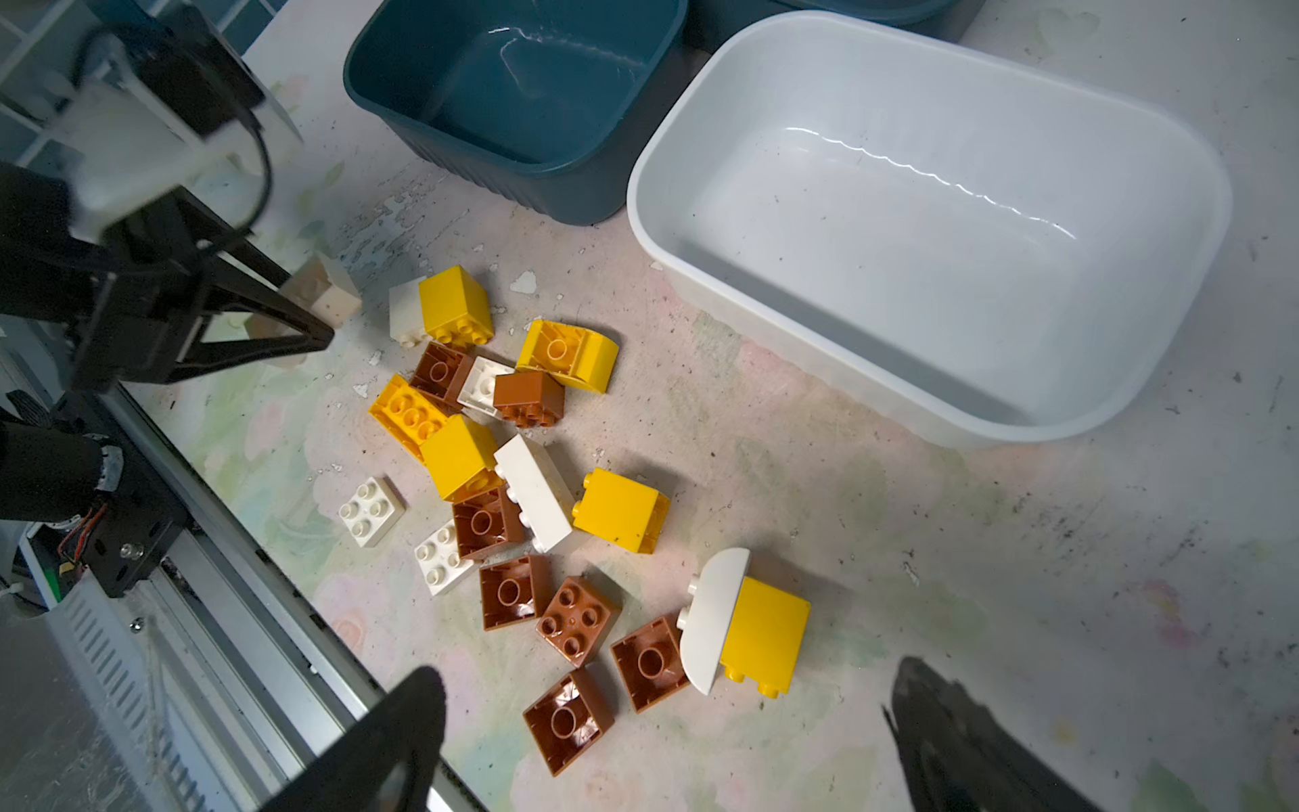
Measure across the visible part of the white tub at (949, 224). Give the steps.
Real span ≈ 24.7 cm
Opposite edges: (697, 77), (1167, 346)
Span in the image = √((1167 − 697)² + (346 − 77)²) = 542 px
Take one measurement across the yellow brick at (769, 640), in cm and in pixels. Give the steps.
Real span ≈ 3.1 cm
Opposite edges: (729, 629), (799, 649)
Span in the image = √((799 − 729)² + (649 − 629)²) = 73 px
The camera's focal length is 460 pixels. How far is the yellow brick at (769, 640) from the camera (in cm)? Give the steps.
Depth = focal length × real span / span in the image = 460 × 3.1 / 73 = 19.5 cm
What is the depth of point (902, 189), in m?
0.279
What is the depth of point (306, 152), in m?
0.424
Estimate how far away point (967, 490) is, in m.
0.232
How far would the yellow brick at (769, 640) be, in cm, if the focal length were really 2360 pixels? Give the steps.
Depth = focal length × real span / span in the image = 2360 × 3.1 / 73 = 100.2 cm
